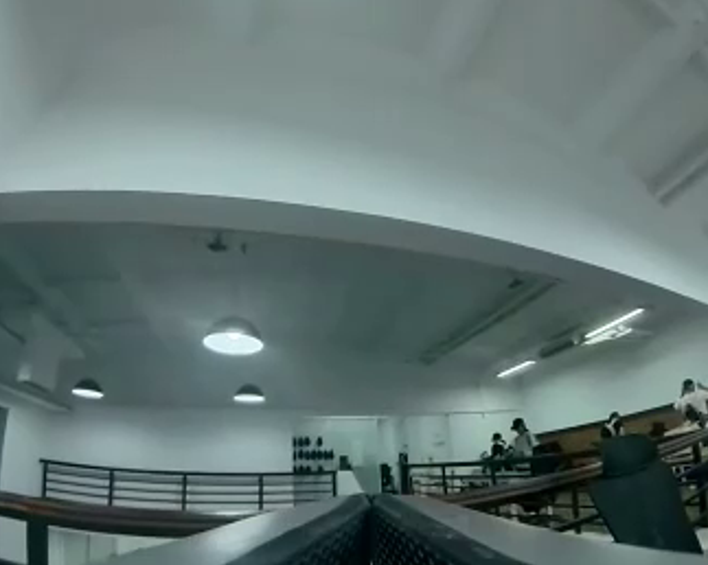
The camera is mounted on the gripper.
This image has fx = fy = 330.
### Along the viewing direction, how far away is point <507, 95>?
100.1 inches

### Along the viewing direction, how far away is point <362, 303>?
167.2 inches

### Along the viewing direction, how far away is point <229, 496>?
179.9 inches

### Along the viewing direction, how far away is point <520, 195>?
76.4 inches

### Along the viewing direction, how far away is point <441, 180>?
69.6 inches

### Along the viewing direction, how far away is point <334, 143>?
66.0 inches

